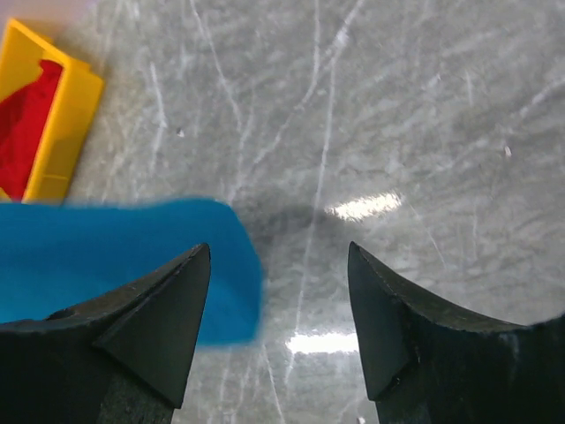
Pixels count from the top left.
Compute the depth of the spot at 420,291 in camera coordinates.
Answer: Around 0.095 meters.
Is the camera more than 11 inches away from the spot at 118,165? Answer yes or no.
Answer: Yes.
